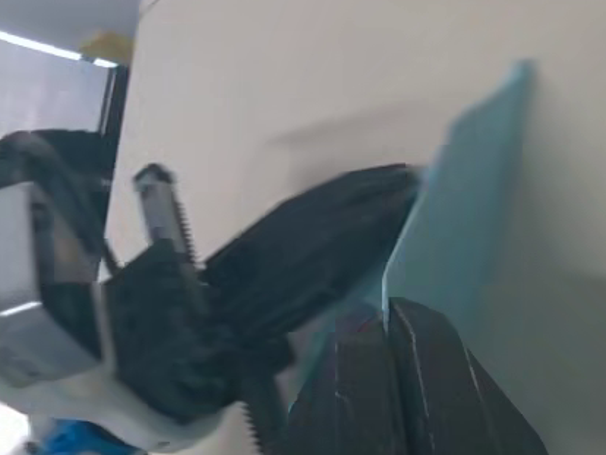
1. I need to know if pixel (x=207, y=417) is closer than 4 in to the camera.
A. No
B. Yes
A. No
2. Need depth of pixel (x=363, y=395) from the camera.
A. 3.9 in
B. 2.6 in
B. 2.6 in
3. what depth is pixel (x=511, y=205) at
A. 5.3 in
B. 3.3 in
A. 5.3 in
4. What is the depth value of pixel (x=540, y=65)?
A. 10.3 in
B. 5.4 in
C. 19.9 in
B. 5.4 in
